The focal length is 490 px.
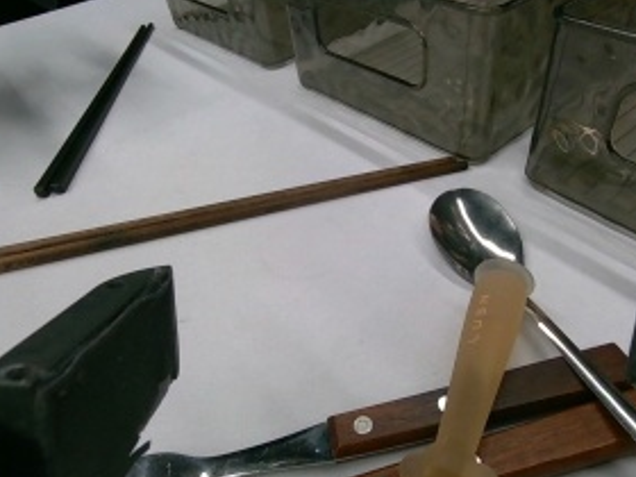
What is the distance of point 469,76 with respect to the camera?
0.21 m

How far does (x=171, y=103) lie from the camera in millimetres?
332

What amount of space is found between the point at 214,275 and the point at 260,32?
195 millimetres

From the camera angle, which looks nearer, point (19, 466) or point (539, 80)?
point (19, 466)

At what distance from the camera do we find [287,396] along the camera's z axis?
0.16 metres

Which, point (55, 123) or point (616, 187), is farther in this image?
point (55, 123)

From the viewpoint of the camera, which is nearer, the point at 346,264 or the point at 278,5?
the point at 346,264

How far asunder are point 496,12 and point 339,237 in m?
0.11

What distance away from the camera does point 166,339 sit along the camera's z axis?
0.08 m

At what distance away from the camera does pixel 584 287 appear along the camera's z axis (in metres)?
0.18

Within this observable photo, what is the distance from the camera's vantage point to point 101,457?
6.7cm

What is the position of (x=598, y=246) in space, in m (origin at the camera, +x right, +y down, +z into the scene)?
(0.112, 0.003, 0.189)

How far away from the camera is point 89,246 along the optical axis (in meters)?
0.23

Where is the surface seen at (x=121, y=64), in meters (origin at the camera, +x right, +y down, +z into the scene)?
(-0.146, -0.130, 0.380)

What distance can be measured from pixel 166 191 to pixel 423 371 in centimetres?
16.4

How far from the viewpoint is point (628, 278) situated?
17.6 centimetres

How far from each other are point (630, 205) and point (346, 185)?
121mm

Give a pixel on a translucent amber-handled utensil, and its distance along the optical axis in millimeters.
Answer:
(473, 360), 144 millimeters
